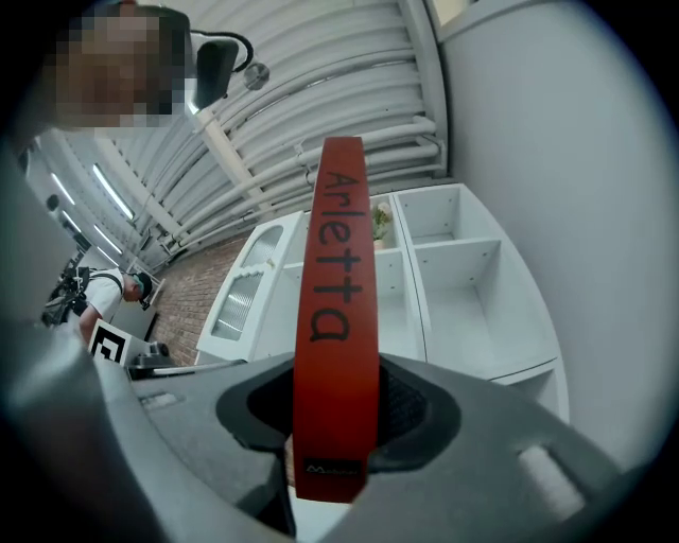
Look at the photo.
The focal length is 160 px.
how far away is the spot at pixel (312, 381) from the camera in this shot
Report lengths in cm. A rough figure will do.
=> 7
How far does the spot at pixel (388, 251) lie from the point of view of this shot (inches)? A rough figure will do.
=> 18
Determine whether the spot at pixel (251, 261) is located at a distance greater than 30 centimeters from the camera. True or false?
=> true
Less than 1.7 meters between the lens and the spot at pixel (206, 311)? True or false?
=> true
